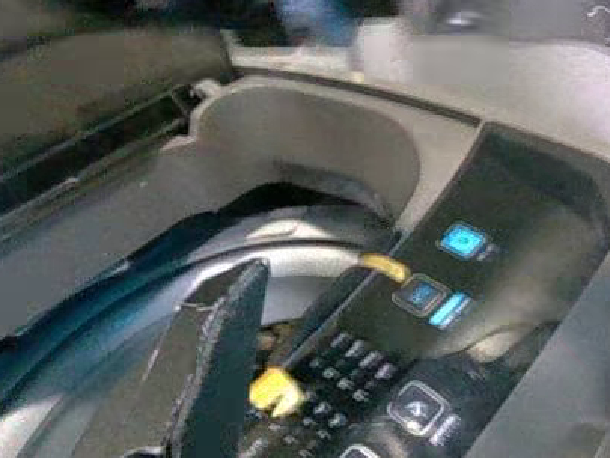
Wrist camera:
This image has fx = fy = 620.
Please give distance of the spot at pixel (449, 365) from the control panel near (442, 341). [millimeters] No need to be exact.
11 mm.
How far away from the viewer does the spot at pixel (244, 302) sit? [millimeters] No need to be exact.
97 mm.
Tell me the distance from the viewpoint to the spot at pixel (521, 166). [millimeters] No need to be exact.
320 mm.
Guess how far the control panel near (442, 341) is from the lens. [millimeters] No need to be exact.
244 mm.
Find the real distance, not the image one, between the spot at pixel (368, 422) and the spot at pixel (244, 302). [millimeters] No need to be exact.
146 mm.
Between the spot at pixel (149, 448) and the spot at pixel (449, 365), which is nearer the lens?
The spot at pixel (149, 448).
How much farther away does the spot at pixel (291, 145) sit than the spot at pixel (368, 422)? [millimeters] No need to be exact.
272 mm.
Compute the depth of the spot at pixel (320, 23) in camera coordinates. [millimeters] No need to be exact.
191 mm.
